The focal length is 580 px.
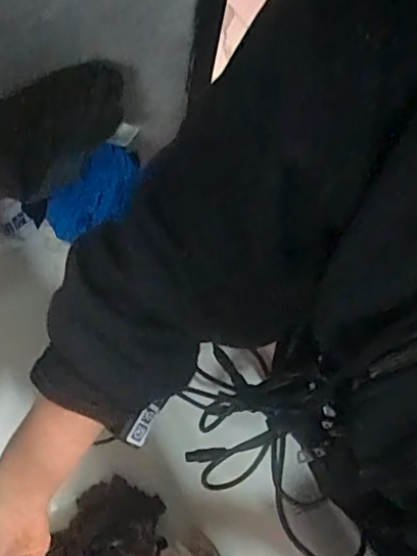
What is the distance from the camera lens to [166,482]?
68.2 cm

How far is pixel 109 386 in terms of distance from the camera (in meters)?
0.40

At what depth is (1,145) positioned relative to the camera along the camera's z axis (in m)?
0.58

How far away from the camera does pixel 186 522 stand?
672 millimetres

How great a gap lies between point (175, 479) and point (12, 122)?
43.9cm

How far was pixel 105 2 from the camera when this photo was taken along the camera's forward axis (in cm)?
57.9

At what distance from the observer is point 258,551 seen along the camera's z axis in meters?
0.62

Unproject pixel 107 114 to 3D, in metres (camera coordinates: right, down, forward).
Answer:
(-0.105, -0.160, 0.619)

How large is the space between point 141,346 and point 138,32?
0.37m

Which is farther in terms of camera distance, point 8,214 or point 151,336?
point 8,214

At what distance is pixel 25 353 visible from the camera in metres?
0.69

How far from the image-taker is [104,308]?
0.40m

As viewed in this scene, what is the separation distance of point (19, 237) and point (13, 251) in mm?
18

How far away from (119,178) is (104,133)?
0.153 ft

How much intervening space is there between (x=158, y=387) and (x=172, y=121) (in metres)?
0.42

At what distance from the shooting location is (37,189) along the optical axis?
0.61 meters

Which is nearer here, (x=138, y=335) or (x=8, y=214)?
(x=138, y=335)

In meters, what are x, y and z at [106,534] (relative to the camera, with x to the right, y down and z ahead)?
(-0.113, 0.292, 0.613)

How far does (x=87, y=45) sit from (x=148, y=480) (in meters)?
0.48

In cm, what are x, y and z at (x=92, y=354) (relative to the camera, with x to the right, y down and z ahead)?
(-8.2, 5.5, 40.3)
